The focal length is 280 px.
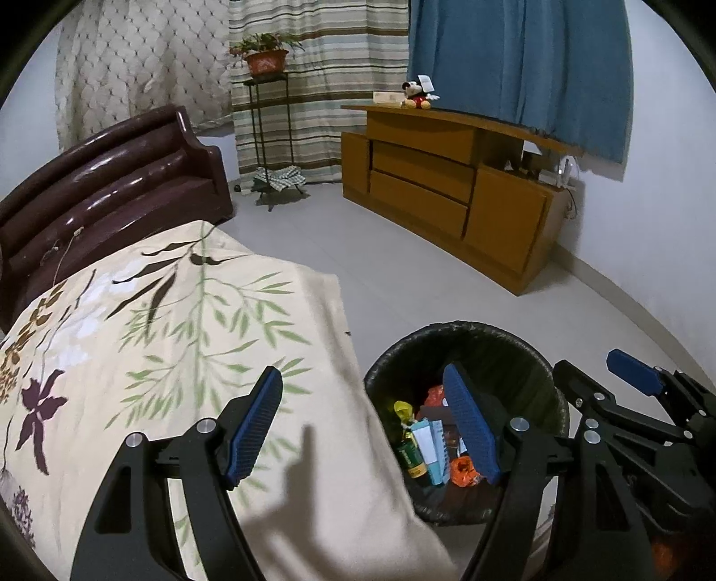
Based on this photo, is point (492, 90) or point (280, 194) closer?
point (492, 90)

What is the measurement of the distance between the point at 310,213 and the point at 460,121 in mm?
1126

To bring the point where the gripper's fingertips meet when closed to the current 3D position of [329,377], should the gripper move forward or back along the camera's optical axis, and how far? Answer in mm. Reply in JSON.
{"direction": "forward", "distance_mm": 40}

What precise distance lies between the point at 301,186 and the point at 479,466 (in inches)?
91.71

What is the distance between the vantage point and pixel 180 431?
0.134m

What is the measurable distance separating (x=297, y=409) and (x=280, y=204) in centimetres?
194.7

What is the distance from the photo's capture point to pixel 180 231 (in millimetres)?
370

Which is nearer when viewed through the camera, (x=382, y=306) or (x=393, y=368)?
(x=393, y=368)

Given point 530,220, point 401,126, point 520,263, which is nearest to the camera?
point 530,220

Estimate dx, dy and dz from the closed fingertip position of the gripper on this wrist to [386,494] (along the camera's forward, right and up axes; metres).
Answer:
(-0.013, 0.013, -0.067)

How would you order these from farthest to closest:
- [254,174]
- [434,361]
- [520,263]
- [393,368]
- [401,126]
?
[254,174], [401,126], [520,263], [434,361], [393,368]

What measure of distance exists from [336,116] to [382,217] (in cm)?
93.8

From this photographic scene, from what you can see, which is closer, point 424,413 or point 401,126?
point 424,413

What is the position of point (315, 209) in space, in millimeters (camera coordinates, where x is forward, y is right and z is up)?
(1772, -318, 618)

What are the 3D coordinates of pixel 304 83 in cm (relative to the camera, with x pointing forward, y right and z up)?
(154.5, -43.1, 162.2)

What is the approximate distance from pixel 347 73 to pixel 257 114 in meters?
0.720

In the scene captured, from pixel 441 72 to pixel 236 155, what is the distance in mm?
1741

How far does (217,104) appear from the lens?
1.567 meters

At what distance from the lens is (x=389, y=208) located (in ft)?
5.127

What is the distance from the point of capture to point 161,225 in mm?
1282

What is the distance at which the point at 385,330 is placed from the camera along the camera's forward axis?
996 mm

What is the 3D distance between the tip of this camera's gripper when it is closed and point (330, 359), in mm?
60

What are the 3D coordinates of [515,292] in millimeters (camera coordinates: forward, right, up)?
(1115, 699, 35)

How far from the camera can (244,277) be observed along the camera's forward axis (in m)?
0.246

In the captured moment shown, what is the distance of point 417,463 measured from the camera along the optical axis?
29.2 centimetres

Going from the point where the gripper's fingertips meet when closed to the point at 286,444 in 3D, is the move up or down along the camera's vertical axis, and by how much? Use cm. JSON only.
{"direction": "down", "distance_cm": 4.5}

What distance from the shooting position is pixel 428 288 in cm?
116.2
